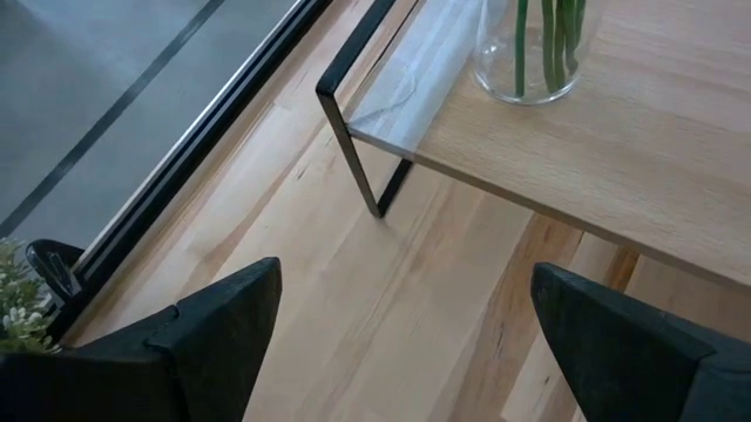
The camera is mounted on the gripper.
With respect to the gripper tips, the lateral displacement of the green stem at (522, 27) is 6.0 cm to the right.
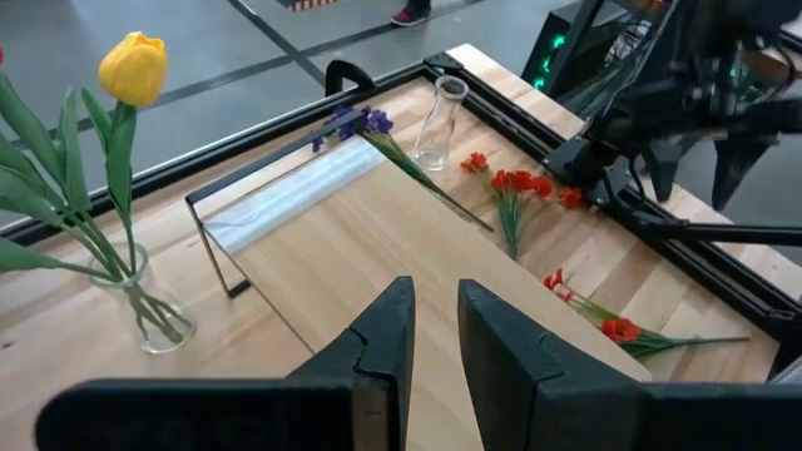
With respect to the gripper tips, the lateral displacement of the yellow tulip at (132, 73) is 17.9 cm to the left.
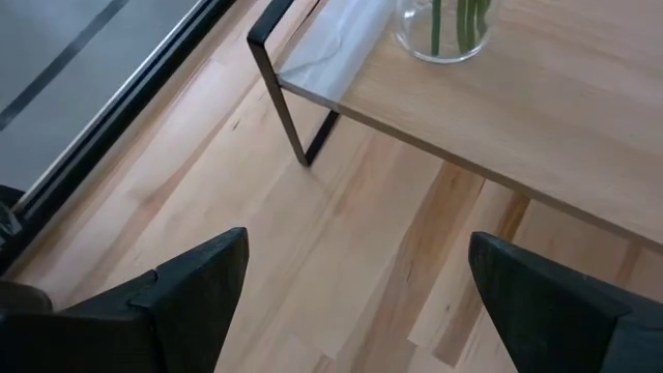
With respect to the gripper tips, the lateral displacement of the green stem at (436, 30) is 4.9 cm to the right.
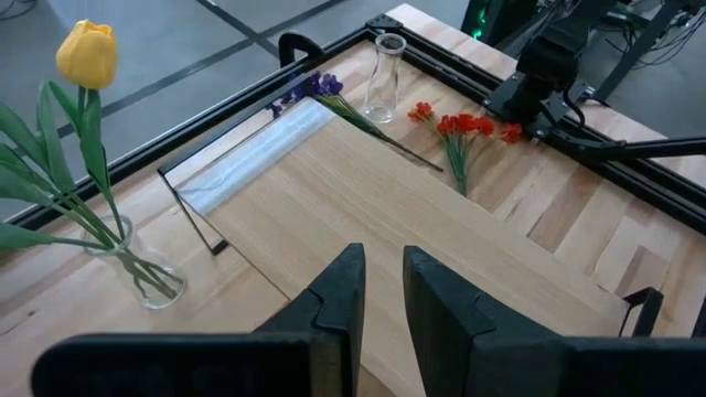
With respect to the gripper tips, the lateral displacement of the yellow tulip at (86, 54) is 19.2 cm to the left.
